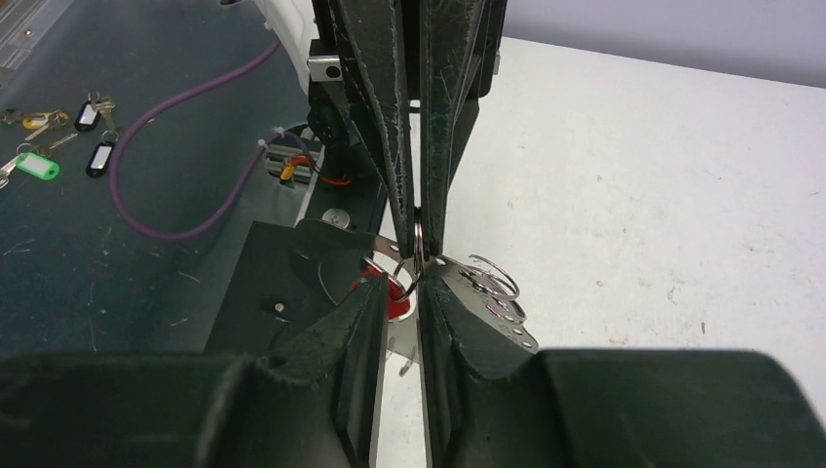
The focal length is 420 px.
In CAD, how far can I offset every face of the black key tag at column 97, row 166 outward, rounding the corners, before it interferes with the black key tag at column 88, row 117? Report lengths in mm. 29
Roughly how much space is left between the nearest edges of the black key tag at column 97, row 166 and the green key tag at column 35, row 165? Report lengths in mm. 32
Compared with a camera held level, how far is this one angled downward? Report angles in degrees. 63
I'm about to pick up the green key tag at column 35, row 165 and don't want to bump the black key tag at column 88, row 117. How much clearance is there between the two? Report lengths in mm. 48
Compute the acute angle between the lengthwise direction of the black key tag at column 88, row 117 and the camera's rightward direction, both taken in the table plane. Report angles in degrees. 84
